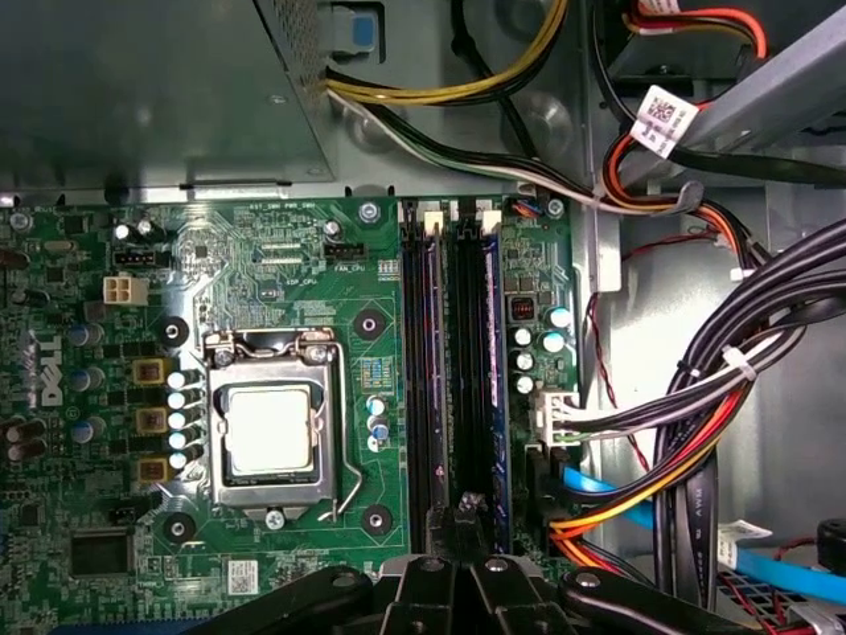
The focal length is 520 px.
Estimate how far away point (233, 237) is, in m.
0.20
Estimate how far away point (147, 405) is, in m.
0.20
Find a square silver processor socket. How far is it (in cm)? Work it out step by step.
Pixel: (269, 439)
Opposite edges: (267, 386), (270, 474)
Size in pixels = √((270 − 267)² + (474 − 386)²) = 88 px
Physical size ≈ 3.3 cm
Distance = focal length × physical size / size in pixels = 520 × 3.3 / 88 = 19.5 cm
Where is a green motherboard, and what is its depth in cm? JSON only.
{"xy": [136, 303], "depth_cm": 19.3}
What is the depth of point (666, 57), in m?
0.20
